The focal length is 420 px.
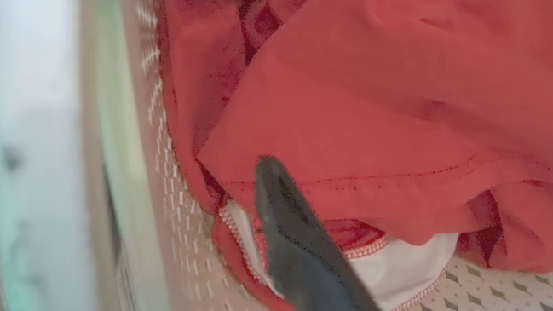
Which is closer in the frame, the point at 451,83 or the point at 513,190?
the point at 451,83

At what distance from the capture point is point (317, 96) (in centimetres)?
15.1

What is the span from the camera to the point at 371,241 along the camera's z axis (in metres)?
0.184

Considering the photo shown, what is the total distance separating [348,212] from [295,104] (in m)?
0.048

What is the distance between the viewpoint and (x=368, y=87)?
0.146 m

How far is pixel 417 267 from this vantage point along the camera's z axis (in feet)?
0.677

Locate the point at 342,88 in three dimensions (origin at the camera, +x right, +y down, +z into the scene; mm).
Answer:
(22, -24, 148)

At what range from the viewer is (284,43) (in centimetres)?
14.0

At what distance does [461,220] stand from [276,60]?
0.359 feet

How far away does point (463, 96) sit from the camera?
0.470ft

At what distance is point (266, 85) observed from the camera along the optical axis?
0.149m

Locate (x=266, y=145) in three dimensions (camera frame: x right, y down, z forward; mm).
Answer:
(-4, -4, 159)

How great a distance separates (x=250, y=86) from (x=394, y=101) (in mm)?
49

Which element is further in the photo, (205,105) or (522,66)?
(205,105)

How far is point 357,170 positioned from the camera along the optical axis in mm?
164

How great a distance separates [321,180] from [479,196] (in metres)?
0.074

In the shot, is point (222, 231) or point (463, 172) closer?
point (463, 172)

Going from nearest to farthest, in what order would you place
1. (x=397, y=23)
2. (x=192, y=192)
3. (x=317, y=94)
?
(x=397, y=23), (x=317, y=94), (x=192, y=192)

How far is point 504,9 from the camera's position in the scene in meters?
0.162

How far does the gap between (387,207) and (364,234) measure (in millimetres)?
21

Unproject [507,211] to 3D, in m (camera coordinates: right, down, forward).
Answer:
(0.094, 0.022, 0.191)

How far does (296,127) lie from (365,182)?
3.4 cm

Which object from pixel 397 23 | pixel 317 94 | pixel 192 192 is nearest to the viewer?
pixel 397 23
